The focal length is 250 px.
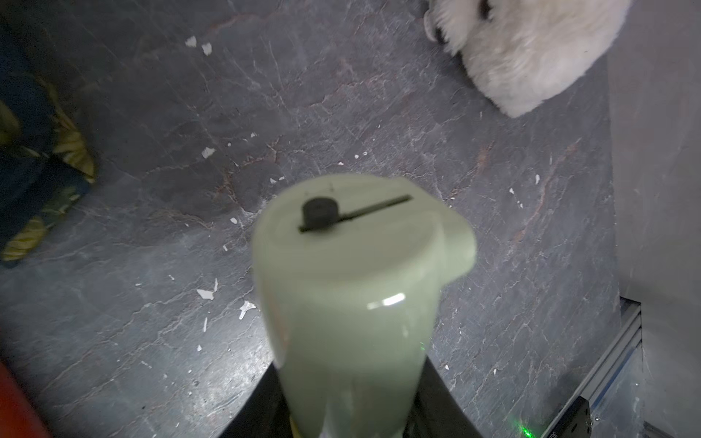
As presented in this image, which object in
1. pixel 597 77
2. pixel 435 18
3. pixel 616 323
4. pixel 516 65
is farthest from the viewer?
pixel 616 323

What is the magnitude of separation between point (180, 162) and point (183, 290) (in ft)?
0.22

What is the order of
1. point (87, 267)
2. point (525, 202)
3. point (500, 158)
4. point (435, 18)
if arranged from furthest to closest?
point (525, 202) → point (500, 158) → point (435, 18) → point (87, 267)

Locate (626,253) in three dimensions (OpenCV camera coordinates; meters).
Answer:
(0.506, 0.078, 0.448)

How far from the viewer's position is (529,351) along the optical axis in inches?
11.79

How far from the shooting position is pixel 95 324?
12.1 centimetres

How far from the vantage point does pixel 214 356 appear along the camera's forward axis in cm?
14.5

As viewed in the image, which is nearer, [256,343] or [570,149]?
[256,343]

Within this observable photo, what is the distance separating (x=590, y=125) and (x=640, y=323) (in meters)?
0.42

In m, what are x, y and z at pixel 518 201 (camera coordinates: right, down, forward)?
(0.180, -0.008, 0.262)

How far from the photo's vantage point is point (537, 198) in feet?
0.91

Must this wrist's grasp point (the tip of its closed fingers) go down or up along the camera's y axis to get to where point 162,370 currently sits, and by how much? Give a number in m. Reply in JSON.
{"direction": "down", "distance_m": 0.033}

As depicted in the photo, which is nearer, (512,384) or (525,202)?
(525,202)

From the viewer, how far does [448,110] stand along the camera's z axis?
0.684 ft

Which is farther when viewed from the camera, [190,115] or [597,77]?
[597,77]

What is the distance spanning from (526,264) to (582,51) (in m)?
0.21

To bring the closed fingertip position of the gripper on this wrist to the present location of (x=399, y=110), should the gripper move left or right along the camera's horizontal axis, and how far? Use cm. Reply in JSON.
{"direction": "right", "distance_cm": 3.7}

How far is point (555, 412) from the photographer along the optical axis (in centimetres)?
34.2

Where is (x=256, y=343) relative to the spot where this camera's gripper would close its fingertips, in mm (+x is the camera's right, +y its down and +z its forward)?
(-59, 29, 59)

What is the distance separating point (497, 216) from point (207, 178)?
0.26 meters

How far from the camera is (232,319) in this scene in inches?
5.82

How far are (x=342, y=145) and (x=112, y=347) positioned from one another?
164 mm

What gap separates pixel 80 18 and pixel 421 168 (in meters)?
0.21

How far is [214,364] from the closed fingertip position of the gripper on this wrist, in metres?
0.10

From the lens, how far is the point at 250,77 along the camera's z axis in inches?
5.57

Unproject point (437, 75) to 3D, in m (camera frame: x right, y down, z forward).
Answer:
(0.071, -0.102, 0.200)

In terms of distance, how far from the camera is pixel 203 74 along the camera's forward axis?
132 mm
